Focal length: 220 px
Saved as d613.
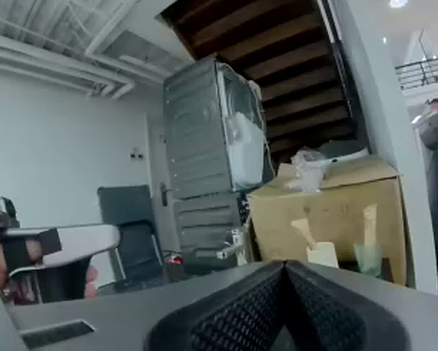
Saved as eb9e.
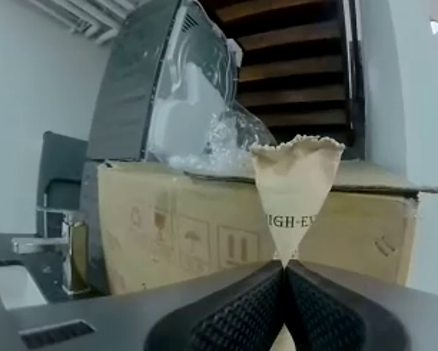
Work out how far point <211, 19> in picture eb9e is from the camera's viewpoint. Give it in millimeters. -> 981 mm
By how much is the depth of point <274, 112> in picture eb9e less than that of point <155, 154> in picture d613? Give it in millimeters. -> 939 mm
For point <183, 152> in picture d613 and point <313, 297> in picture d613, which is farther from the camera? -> point <183, 152> in picture d613
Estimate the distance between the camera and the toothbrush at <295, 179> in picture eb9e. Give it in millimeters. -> 101 mm
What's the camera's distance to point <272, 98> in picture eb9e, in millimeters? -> 1909 mm
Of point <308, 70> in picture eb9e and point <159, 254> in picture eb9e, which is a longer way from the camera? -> point <308, 70> in picture eb9e
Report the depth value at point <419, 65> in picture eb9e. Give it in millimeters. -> 279 mm
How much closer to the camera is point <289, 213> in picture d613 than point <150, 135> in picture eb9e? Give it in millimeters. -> 138 mm
